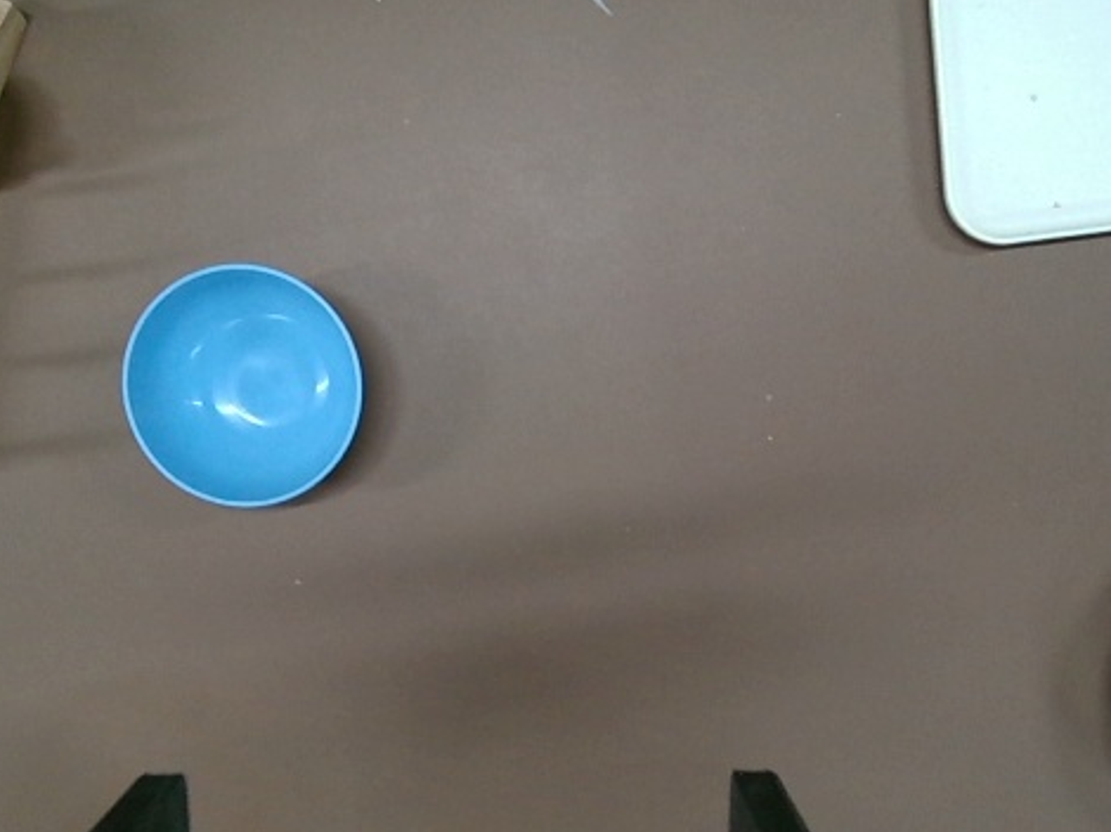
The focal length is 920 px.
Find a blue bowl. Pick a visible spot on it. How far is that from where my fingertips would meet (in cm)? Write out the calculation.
Where the fingertips would meet: pixel (463, 791), depth ≈ 16.4 cm
Blue bowl: pixel (242, 365), depth ≈ 54.7 cm
Forward = object depth − fingertip depth = 54.7 − 16.4 = 38.3 cm
Right of the fingertips ≈ -15.6 cm
Down from the fingertips ≈ -11.0 cm
Distance = √(forward² + right² + down²) = √(38.3² + (-15.6)² + (-11.0)²) = 42.8 cm
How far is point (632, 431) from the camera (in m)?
0.56
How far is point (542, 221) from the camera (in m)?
0.55
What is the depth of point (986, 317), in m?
0.54
